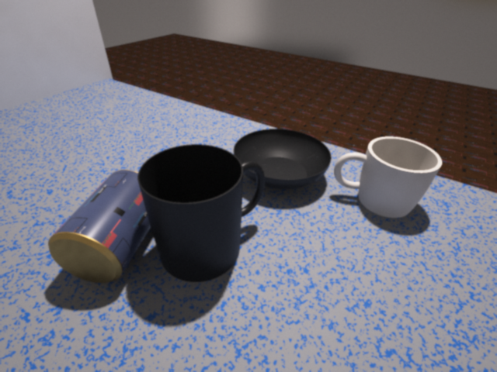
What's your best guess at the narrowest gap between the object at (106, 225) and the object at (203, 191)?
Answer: 9 mm
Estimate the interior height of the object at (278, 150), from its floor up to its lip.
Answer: 38 mm
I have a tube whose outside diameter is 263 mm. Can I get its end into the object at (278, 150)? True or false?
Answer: false
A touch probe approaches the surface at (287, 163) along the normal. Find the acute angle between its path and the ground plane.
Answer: 90°
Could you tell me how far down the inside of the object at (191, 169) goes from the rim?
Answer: 111 mm
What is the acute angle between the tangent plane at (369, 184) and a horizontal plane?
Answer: 85°
